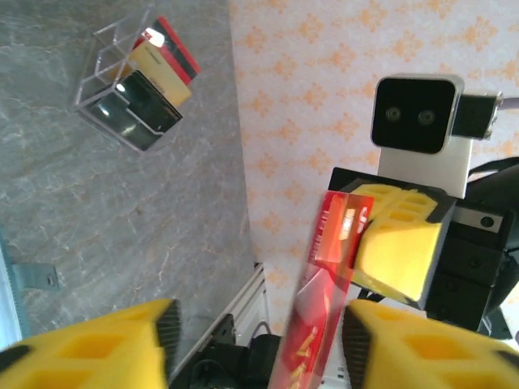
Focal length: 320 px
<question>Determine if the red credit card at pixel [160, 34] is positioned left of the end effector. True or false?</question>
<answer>true</answer>
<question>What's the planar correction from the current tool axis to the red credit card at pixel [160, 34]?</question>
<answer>left 10.5 centimetres; up 7.9 centimetres</answer>
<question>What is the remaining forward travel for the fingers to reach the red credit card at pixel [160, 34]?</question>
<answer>30.2 centimetres</answer>
